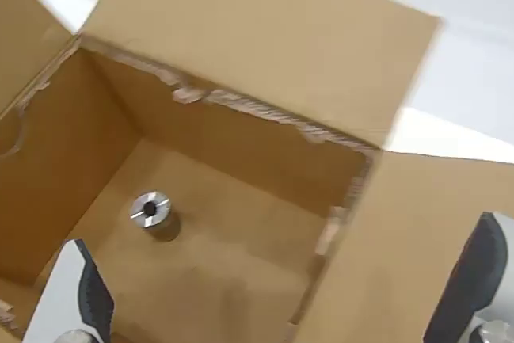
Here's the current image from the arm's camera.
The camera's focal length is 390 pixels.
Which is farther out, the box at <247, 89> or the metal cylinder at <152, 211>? metal cylinder
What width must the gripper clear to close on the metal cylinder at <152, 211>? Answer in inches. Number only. 1.4
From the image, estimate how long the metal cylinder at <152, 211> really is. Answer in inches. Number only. 2.3
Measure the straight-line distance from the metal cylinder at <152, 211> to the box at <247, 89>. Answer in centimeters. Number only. 17.0
